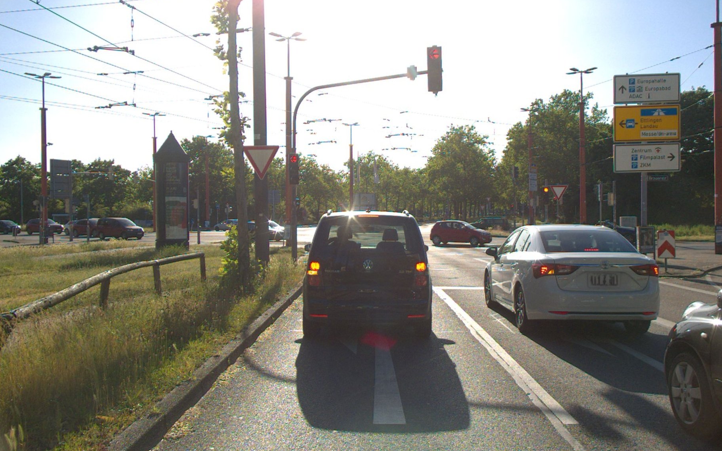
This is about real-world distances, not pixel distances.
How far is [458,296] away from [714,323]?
8509 millimetres

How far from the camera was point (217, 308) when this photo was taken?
30.8ft

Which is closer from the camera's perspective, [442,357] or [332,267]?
[442,357]

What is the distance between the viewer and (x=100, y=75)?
22364mm

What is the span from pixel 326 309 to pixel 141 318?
233 cm

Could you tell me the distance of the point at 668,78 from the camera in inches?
863

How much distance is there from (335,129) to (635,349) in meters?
26.0

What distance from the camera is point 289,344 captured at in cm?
806

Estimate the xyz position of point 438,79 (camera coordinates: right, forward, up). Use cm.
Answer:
(204, 1684, 368)

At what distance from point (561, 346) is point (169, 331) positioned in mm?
4737

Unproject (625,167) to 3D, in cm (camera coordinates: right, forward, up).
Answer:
(926, 2225, 193)

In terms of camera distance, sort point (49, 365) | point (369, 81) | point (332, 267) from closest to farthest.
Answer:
point (49, 365) < point (332, 267) < point (369, 81)

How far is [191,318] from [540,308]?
178 inches

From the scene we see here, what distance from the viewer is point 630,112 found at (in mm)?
22182

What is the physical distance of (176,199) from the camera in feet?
98.5

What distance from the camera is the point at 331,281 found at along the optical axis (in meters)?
8.12

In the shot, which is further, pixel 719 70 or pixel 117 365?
pixel 719 70

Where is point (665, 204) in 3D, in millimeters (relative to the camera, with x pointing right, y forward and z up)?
(33309, 69358, 2185)

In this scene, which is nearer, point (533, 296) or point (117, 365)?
point (117, 365)

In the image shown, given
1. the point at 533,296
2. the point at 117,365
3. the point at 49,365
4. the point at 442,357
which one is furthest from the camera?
the point at 533,296

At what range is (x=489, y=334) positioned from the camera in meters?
8.65

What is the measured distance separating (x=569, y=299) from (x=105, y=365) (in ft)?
18.1

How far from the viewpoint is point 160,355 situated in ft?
18.7
